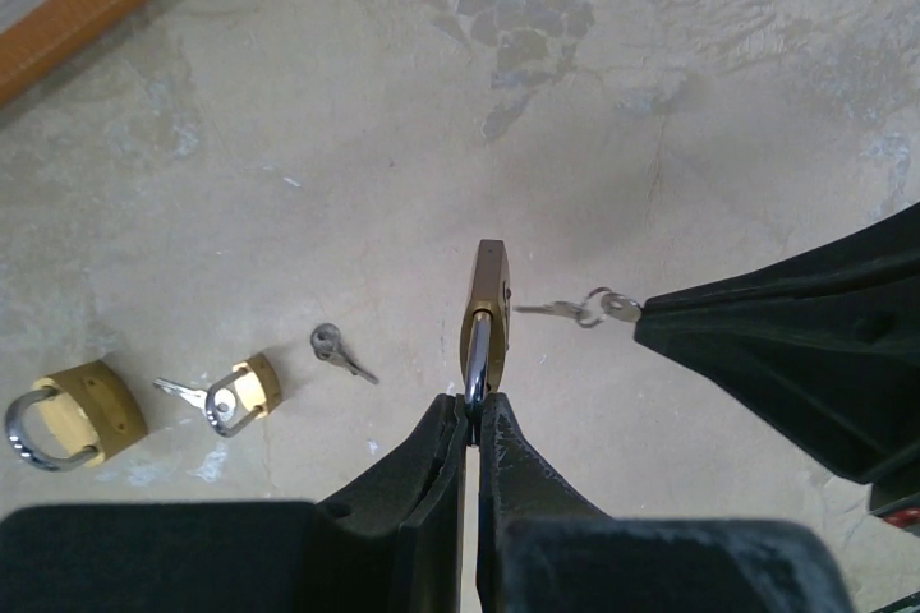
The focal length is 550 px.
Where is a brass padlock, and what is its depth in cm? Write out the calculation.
Position in the image: (92, 415)
Endpoints: (45, 377), (97, 463)
Span in the image = √((97 - 45)² + (463 - 377)²) = 100 px
Actual span ≈ 4.6 cm
Depth = focal length · actual span / span in the image = 550 · 4.6 / 100 = 25.3 cm
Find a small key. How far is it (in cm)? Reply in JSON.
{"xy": [326, 339], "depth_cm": 30.0}
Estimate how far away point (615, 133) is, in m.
0.31
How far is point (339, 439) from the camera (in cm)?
30.8
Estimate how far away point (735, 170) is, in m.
0.32
